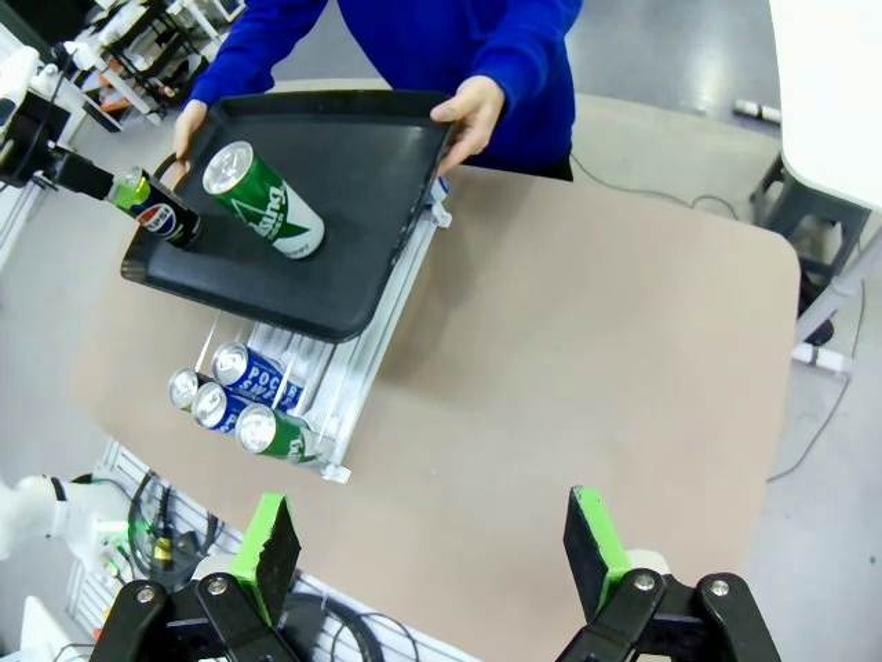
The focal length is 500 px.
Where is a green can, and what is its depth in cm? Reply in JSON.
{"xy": [270, 433], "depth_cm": 48.1}
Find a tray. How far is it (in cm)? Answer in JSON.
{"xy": [360, 152], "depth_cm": 52.4}
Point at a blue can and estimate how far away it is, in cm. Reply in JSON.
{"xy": [218, 407], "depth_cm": 51.1}
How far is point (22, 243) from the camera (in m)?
2.831
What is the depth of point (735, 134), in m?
1.568
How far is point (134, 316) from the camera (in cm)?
81.2
